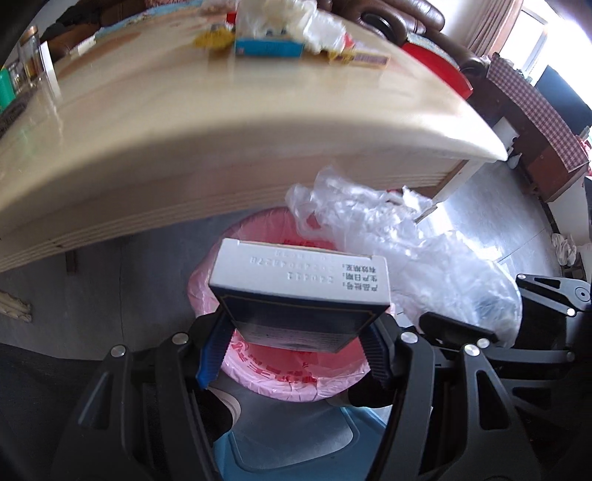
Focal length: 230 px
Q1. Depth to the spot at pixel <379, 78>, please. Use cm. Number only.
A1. 18.4

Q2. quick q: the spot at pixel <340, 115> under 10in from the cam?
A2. Yep

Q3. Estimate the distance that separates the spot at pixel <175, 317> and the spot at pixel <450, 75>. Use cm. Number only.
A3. 90.7

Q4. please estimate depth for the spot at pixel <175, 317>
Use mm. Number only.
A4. 464

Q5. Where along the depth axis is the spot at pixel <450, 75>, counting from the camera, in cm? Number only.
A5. 36.0

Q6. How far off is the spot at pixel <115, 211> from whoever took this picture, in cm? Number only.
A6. 14.3

